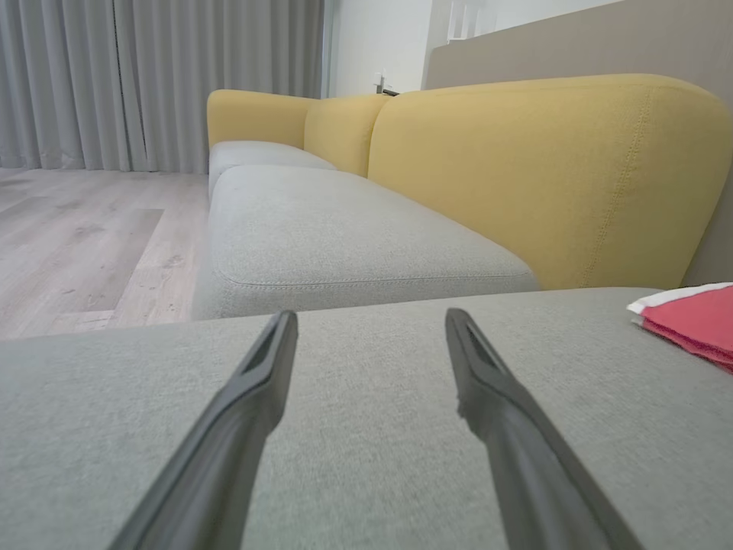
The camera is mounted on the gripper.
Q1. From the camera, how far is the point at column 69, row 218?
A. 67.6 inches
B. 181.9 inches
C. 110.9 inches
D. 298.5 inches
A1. A

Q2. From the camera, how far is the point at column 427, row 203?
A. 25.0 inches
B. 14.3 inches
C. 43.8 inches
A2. C

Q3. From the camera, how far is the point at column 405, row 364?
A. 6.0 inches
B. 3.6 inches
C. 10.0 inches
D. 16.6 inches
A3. C

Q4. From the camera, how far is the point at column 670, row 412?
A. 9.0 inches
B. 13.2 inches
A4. A

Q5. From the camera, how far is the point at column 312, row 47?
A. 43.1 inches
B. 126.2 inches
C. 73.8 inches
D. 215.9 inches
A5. B

